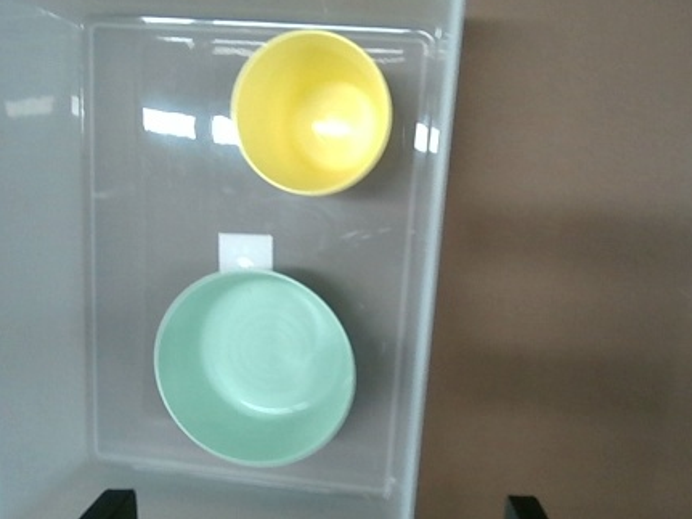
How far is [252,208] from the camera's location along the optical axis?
40.0cm

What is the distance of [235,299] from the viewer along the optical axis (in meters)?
0.409

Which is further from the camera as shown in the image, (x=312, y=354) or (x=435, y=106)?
(x=312, y=354)

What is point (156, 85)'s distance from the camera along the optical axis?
39.7 centimetres

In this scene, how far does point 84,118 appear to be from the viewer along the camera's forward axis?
40.6 cm

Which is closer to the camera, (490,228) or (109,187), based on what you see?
(490,228)

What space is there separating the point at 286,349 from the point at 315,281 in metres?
0.049

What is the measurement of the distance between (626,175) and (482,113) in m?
0.093

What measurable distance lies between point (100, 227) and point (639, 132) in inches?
13.48

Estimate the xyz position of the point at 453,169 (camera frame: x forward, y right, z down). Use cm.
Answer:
(38.1, 6.5, -5.4)

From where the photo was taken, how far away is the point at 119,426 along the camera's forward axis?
0.434 meters

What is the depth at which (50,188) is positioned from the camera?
1.256 feet

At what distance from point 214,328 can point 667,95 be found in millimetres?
311

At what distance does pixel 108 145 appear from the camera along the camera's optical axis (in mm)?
407

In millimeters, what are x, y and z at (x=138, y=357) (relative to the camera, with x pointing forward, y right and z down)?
(425, -141, 67)

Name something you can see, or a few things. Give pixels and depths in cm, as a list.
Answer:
- cup (310,113): 38.3 cm

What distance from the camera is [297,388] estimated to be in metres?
0.409

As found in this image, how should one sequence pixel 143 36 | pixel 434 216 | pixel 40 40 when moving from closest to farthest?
pixel 434 216, pixel 40 40, pixel 143 36
